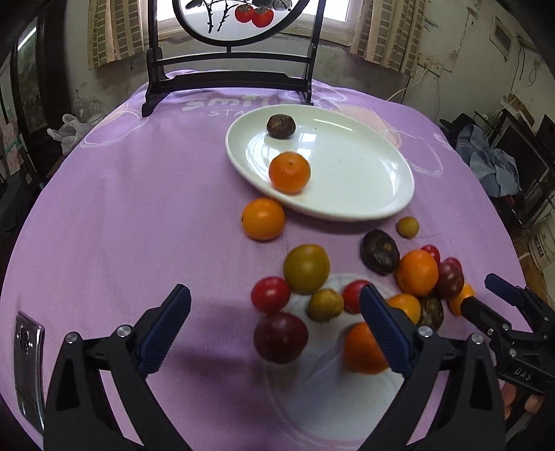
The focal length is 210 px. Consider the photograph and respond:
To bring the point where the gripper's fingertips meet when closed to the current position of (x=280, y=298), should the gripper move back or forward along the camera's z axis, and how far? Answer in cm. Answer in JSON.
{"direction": "forward", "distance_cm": 1.9}

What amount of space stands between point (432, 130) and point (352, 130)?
0.334 m

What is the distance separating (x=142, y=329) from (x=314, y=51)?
0.473 meters

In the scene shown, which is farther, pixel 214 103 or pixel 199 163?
pixel 214 103

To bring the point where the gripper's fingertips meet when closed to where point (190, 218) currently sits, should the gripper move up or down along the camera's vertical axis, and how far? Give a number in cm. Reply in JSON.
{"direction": "up", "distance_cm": 4.5}

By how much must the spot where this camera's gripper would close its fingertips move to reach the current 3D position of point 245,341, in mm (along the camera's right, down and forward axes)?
(-22, 52, 16)

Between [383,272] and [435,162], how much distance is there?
0.321 metres

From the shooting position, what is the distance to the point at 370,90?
871 mm

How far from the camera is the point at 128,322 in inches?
5.37

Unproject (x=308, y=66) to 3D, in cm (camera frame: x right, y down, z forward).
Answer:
(6.9, -32.7, 33.5)

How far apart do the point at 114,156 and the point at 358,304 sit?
371 millimetres

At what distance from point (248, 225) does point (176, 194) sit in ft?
0.333

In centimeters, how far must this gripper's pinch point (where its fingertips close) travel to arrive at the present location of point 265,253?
6.4

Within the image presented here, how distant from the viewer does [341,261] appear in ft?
0.640

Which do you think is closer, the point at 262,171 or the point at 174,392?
the point at 174,392

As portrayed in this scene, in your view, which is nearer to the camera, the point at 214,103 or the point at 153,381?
the point at 153,381

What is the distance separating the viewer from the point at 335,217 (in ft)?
0.596

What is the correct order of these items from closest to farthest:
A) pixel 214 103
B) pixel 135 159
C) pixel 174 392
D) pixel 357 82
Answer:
pixel 174 392
pixel 135 159
pixel 214 103
pixel 357 82

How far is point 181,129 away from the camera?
11.58 inches

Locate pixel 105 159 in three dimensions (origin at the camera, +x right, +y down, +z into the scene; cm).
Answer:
(-26.3, -10.8, 24.3)

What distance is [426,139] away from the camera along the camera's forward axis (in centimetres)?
37.7

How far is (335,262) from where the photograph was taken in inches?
7.64

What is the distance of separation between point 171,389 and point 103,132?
43.2 cm

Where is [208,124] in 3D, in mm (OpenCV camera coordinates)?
(-108, -170, 307)

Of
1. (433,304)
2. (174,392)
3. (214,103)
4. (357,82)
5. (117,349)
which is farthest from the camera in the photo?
(357,82)

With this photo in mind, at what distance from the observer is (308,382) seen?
0.130m

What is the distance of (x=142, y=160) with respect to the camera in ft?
0.810
